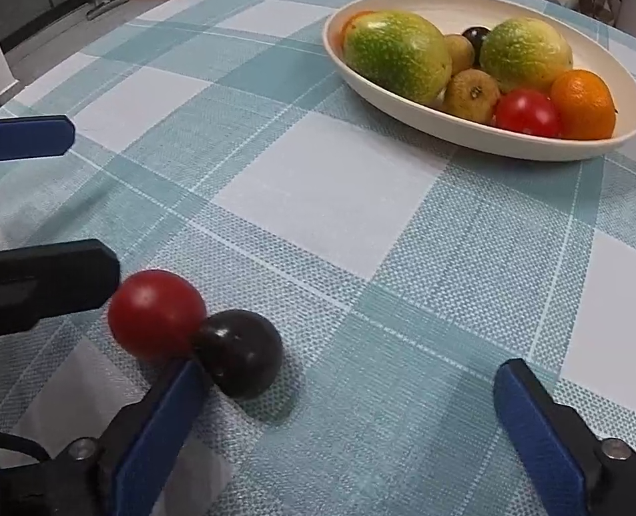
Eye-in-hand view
### Given the surface at x=369, y=171 and the surface at x=95, y=427, return the one closer to the camera.
The surface at x=95, y=427 is in front.

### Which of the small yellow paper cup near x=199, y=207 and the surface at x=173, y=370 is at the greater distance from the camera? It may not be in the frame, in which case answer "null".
null

### Where in the image do you see the cream oval bowl, and how far from the camera (in centimeters)? It may not be in the frame, in which case answer "null".
x=632, y=127, 14.9 centimeters

### Point to a red tomato, then give the depth in centimeters. It may not be in the frame, in which case answer "null".
x=155, y=312, 10.3 centimeters

### Depth estimate for the dark plum near x=239, y=352, please. Give it in centimeters. It may not be in the frame, in which case answer "null".
About 10.1 centimeters from the camera.

